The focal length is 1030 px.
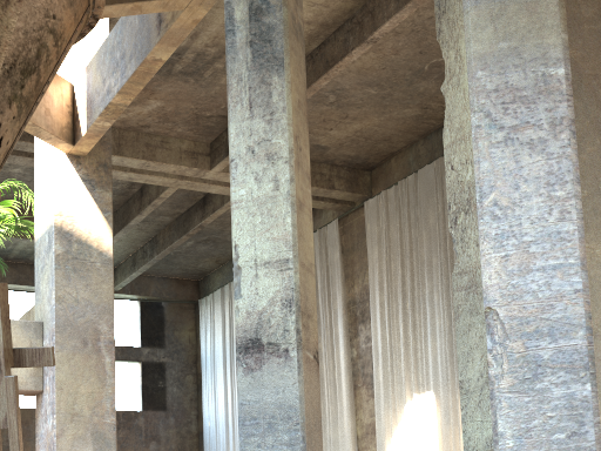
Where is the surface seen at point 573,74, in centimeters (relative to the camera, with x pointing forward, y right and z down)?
(452, 116, -63)

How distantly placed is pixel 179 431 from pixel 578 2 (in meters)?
24.9

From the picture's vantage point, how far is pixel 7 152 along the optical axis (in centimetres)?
602

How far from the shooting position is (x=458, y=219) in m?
4.71

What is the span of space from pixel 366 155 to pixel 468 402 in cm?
1675

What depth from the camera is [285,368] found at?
4.74m

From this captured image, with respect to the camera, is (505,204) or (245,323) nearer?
(505,204)

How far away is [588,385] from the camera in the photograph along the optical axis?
3.07 m

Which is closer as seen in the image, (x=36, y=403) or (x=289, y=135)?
(x=289, y=135)

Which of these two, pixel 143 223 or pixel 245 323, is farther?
pixel 143 223

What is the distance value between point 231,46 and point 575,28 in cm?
167

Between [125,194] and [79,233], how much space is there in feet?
40.0

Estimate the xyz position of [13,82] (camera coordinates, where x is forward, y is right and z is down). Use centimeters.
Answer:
(585, -155, -75)

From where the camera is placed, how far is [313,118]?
63.2 feet

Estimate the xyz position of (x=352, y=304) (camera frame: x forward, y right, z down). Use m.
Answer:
(21.89, 1.11, 1.67)

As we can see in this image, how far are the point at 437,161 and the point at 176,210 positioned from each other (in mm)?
6901

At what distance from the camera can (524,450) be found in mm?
3062

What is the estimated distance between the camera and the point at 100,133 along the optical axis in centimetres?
1033

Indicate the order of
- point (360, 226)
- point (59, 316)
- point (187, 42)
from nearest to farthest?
point (59, 316)
point (187, 42)
point (360, 226)

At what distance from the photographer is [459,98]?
4827 mm

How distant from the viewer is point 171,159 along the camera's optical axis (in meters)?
19.7

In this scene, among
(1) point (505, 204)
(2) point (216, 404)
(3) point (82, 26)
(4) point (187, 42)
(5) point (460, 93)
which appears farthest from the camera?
(2) point (216, 404)

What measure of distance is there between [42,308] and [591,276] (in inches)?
292
